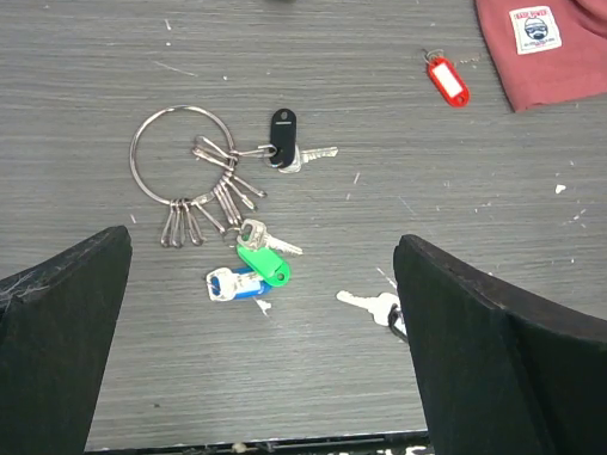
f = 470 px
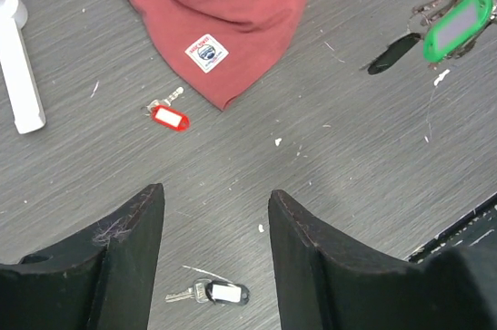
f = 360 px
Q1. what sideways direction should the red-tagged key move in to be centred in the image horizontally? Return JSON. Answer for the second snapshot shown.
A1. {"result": "right"}

